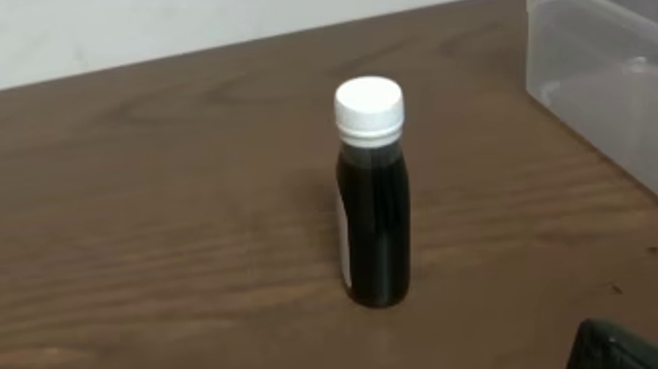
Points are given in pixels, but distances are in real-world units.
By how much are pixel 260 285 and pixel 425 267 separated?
0.292 ft

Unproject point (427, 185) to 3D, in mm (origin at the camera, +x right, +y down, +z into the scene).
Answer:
(60, 0, 411)

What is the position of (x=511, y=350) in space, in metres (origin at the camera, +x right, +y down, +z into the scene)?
(0.082, 0.075, 0.309)

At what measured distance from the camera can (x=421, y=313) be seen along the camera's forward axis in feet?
1.082

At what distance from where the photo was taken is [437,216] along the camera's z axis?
38.8cm

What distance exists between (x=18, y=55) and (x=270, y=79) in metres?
0.241

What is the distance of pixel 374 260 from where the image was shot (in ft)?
1.034

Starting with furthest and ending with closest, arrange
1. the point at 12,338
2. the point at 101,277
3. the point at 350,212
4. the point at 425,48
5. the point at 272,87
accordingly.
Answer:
the point at 425,48 → the point at 272,87 → the point at 101,277 → the point at 12,338 → the point at 350,212

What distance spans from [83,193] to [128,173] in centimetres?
3.5

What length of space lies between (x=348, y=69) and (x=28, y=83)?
1.001 ft

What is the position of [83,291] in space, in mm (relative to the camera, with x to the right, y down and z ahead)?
(-139, 61, 353)

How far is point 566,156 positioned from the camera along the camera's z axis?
1.400 ft

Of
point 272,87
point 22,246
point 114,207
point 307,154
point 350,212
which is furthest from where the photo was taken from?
point 272,87

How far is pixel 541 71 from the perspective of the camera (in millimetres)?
469

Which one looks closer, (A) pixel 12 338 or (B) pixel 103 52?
(A) pixel 12 338

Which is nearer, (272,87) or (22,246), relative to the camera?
(22,246)

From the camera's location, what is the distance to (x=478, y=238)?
37.1 centimetres

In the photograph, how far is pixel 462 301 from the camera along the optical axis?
1.097 feet

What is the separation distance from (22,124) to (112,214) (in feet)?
0.568

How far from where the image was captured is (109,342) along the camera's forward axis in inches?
12.69

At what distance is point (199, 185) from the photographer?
1.398 ft

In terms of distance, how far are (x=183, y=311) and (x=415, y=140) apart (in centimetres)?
20.4

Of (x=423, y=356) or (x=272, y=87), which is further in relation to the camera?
(x=272, y=87)
